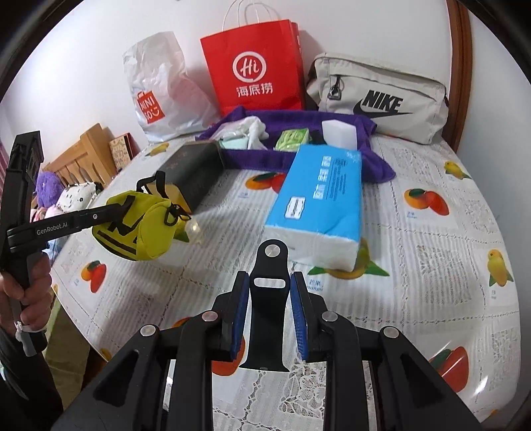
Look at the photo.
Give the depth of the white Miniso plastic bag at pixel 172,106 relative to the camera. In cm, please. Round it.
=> Around 42 cm
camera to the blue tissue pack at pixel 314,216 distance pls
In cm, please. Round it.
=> Around 18 cm
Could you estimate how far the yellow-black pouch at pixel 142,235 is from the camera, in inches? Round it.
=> Around 6 in
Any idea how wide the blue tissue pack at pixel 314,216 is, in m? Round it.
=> Around 0.08 m
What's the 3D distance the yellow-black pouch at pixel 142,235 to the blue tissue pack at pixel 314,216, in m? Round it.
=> Around 0.16 m
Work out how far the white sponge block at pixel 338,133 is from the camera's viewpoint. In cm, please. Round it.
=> Around 29 cm
